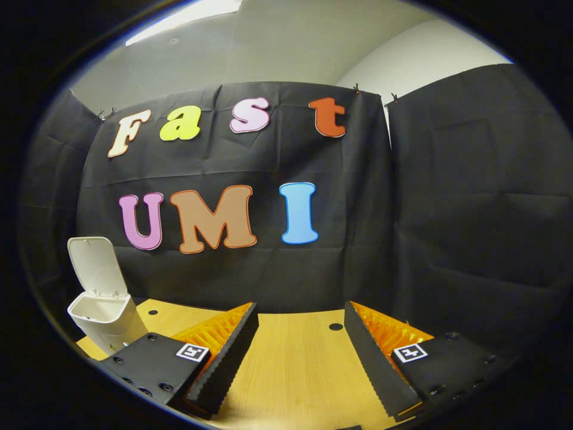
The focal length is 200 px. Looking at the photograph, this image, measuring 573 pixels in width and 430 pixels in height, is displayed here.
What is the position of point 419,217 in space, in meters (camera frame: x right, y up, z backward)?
(0.595, 0.002, -0.740)

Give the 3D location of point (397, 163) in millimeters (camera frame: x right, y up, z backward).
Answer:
(556, 316, -860)

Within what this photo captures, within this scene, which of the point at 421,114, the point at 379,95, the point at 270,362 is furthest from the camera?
the point at 379,95

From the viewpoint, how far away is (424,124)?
66.4 centimetres

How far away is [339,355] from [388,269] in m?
0.579

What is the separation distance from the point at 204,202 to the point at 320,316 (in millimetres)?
742

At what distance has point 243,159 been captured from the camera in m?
0.822

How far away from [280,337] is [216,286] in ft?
1.263

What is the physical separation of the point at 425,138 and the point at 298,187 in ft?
2.194

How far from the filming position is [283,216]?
0.830m

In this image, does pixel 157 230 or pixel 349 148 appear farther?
pixel 349 148

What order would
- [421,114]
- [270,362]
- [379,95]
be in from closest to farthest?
[270,362] < [421,114] < [379,95]

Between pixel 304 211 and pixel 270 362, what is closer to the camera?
pixel 270 362

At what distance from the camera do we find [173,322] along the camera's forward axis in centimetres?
61.3

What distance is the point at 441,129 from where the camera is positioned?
57.7cm

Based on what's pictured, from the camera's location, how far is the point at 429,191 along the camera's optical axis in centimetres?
68.4

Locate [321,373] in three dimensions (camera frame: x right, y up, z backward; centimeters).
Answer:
(8.9, -50.1, -36.7)

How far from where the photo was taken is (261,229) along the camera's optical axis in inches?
32.08

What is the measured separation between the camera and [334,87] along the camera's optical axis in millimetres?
934

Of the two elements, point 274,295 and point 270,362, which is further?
point 274,295

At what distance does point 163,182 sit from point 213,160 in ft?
0.866

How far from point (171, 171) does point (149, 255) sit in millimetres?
458

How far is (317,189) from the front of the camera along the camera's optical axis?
857mm
